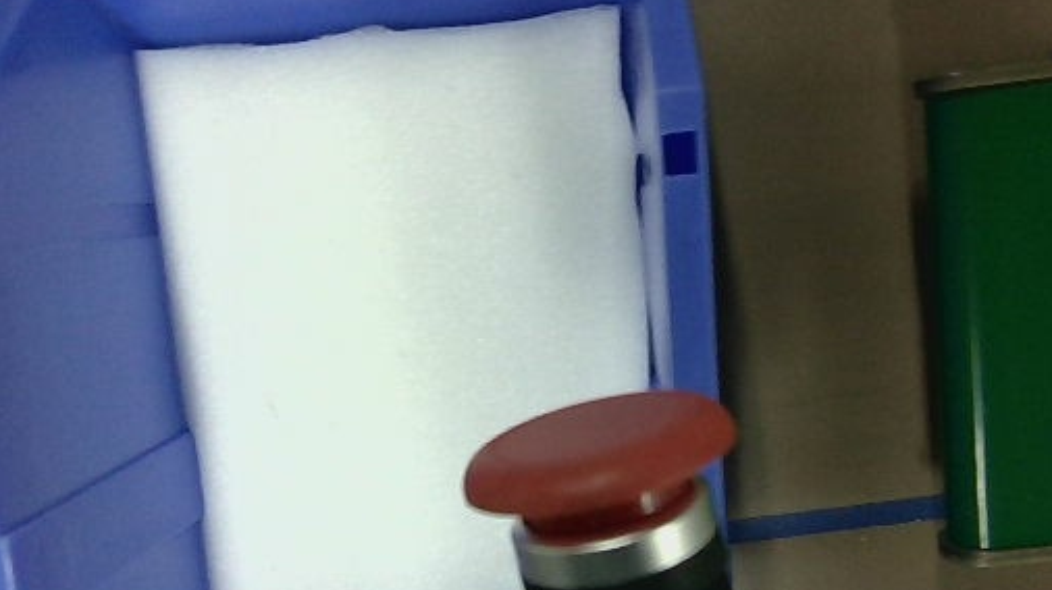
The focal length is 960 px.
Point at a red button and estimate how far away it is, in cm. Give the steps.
Position in the image: (606, 466)
Edge pixels: (474, 505), (735, 429)
Size in pixels = sqrt((735 - 474)^2 + (505 - 429)^2) = 272 px
Physical size: about 3.7 cm
Distance from the camera = focal length * physical size / size in pixels = 960 * 3.7 / 272 = 13.1 cm
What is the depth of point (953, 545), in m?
0.327
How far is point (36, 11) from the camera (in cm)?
28.5
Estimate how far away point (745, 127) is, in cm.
36.9
